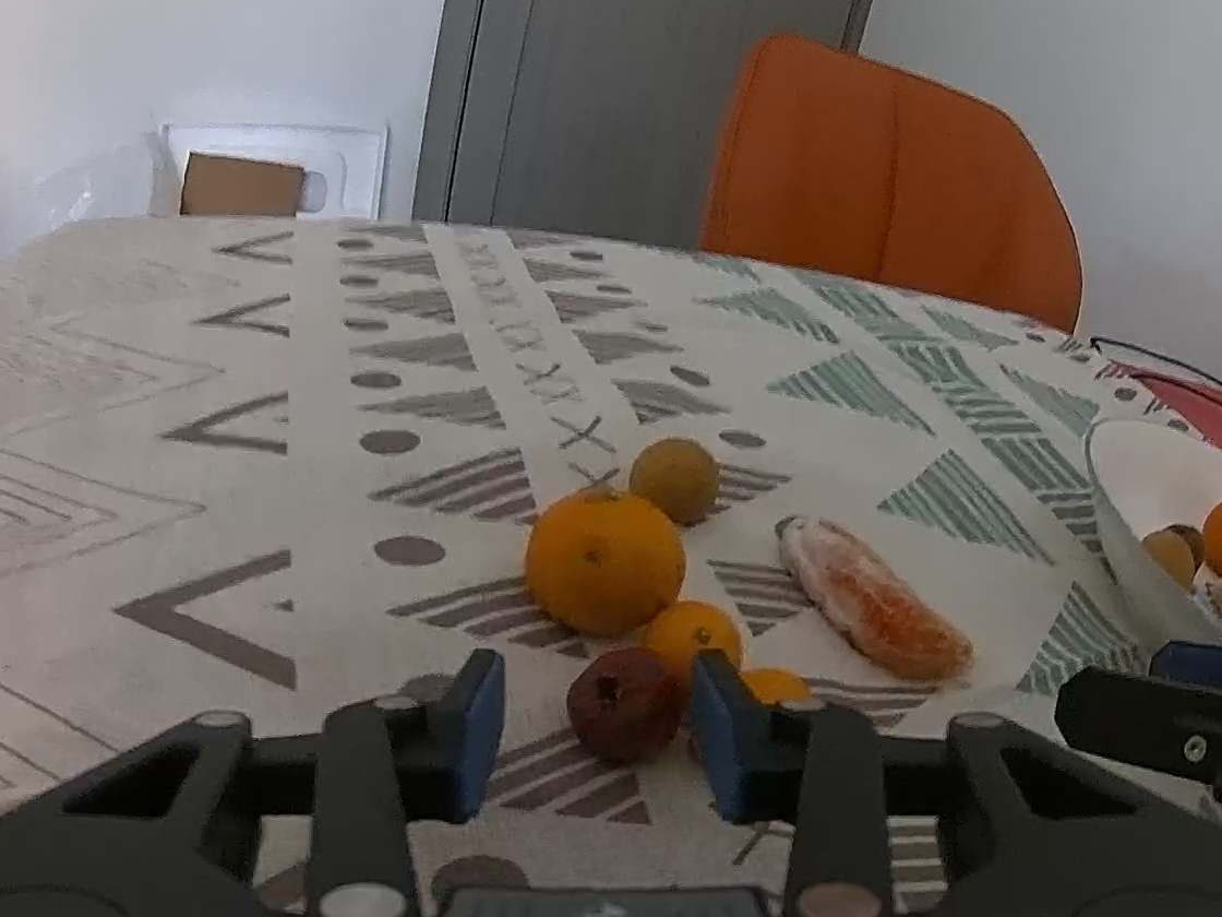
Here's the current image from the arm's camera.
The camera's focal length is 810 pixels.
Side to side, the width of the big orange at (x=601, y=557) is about 3.9 centimeters.
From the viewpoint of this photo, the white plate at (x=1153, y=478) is 31.3 centimeters away.
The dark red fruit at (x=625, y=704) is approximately 2.3 centimeters in width.
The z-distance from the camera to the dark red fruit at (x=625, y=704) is 16.5 centimeters.
